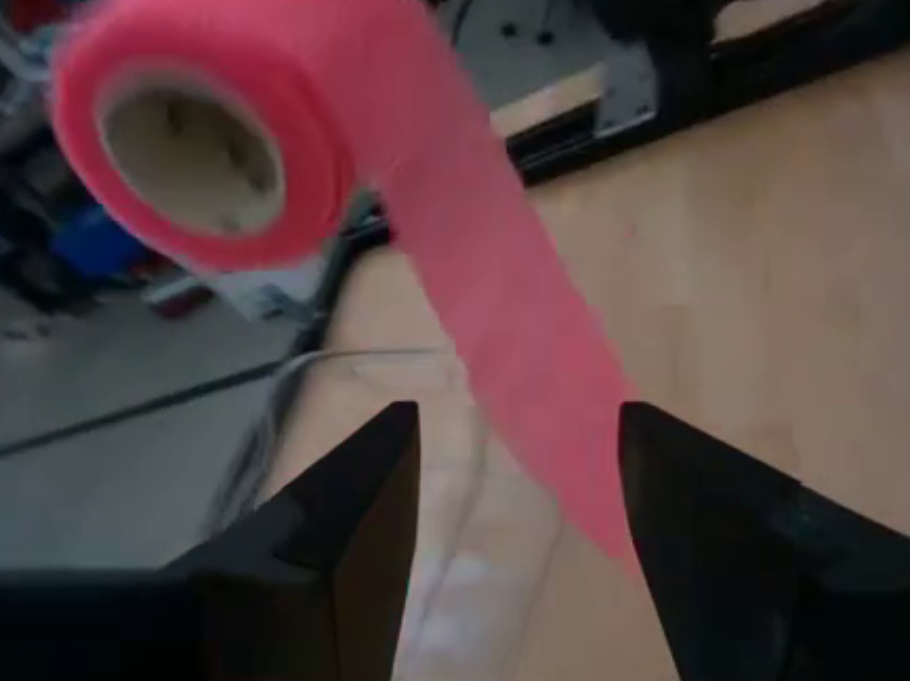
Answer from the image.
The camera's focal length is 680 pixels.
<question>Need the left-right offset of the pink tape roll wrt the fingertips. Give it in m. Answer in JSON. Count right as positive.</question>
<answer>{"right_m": -0.036}</answer>
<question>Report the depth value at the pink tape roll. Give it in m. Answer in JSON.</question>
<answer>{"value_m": 0.094}</answer>
